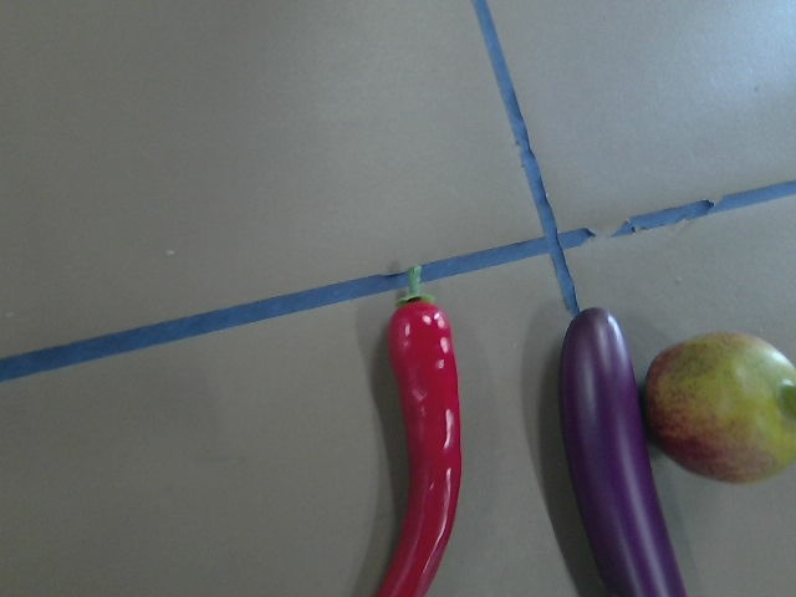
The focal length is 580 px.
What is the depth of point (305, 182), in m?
0.308
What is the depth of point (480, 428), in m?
0.313
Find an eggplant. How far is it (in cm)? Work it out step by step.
Pixel: (601, 409)
Endpoints: (568, 468), (647, 450)
Size in pixels = √((647 − 568)² + (468 − 450)²) = 81 px
Actual size ≈ 4.1 cm
Distance from the camera = focal length × actual size ÷ size in pixels = 580 × 4.1 ÷ 81 = 29.4 cm
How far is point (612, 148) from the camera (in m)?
0.370
